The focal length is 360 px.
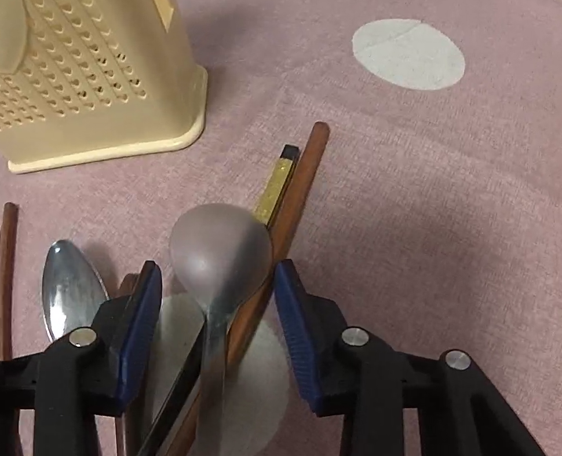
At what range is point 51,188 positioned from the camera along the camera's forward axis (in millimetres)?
166

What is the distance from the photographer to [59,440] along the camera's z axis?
4.7 cm

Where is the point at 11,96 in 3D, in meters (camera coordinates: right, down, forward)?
(-0.123, -0.059, 0.122)

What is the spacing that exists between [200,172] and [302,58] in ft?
0.299

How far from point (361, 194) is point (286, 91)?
0.233 feet

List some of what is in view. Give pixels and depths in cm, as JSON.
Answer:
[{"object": "black chopstick", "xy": [280, 181], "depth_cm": 14.7}, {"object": "cream perforated utensil holder", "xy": [33, 37], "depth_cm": 9.6}]

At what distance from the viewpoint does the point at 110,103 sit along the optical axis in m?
0.137

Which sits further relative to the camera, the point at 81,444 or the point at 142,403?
the point at 142,403

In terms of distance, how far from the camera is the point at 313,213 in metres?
0.145

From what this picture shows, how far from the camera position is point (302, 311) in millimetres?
96

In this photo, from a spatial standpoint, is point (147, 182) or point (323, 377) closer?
point (323, 377)

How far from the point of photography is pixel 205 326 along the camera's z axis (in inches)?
4.76

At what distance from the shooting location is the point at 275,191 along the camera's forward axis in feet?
0.474

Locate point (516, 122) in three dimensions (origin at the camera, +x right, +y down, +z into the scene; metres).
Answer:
(0.127, -0.049, 0.152)

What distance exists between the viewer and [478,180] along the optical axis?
0.466 ft

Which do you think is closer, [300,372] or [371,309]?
[300,372]

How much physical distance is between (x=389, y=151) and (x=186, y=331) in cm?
11.4

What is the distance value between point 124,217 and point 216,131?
0.062 meters
